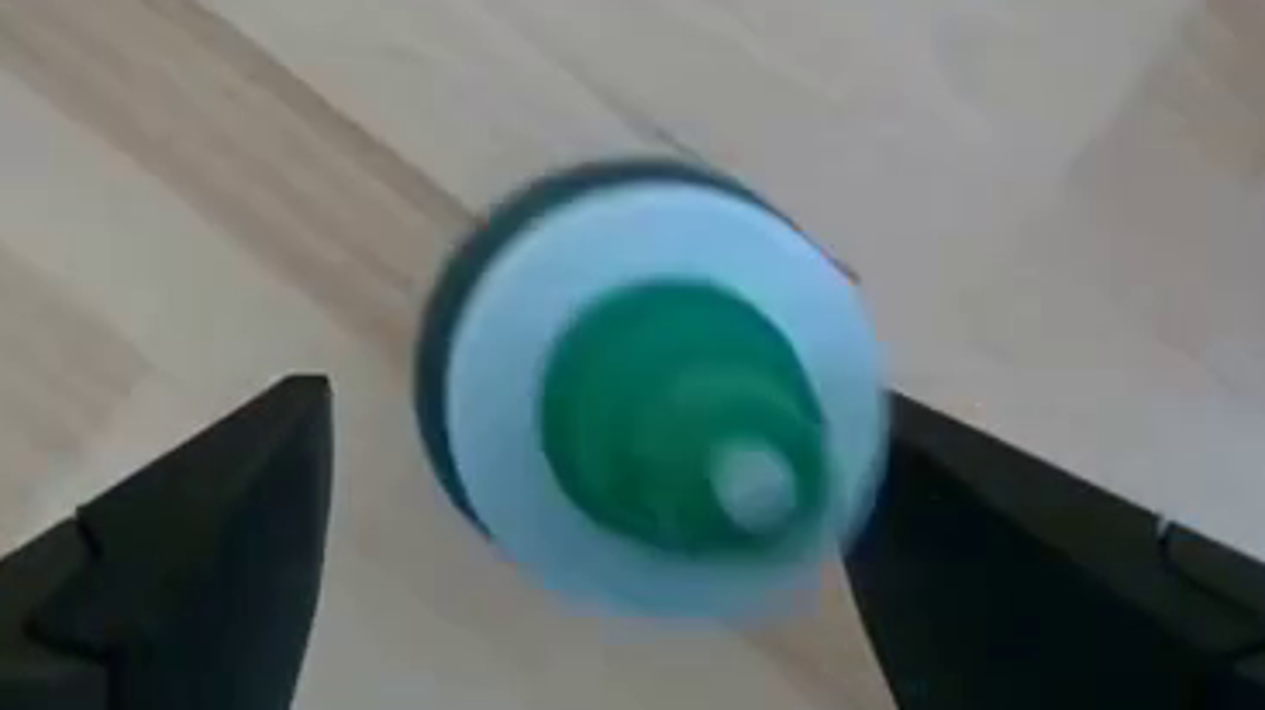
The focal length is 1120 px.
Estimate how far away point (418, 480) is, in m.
0.164
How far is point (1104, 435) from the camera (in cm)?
16.0
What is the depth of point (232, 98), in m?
0.167
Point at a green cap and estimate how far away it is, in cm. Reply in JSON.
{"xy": [684, 446], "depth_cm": 6.0}
